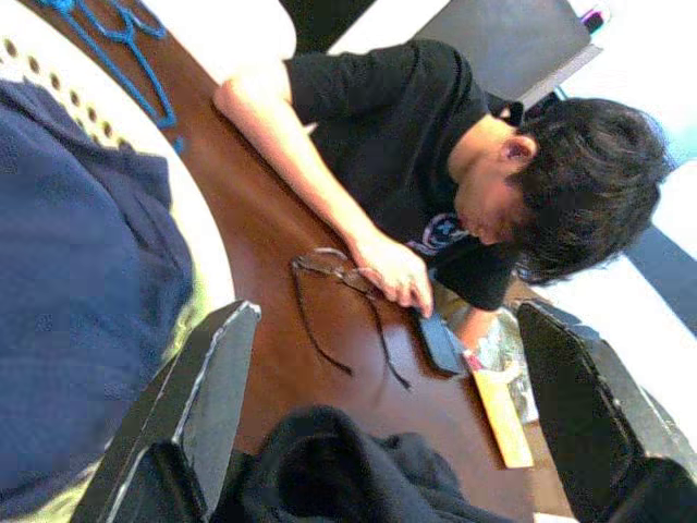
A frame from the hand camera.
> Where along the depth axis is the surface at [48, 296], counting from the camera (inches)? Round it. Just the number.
7
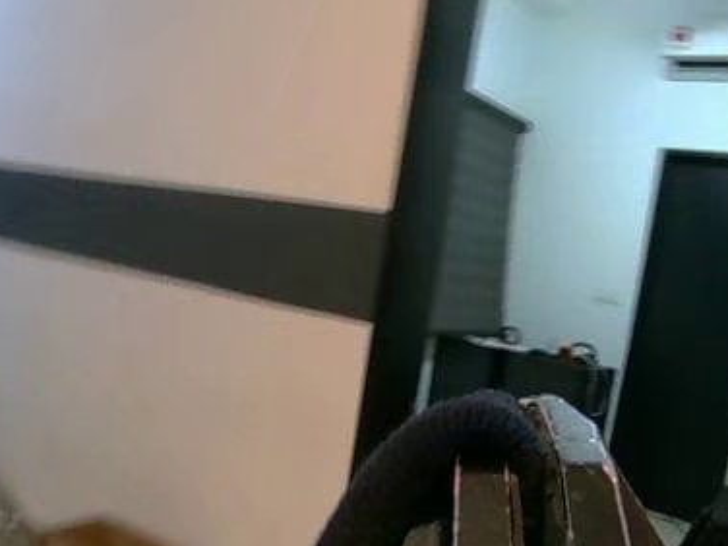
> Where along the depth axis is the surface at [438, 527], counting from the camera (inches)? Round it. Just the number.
3
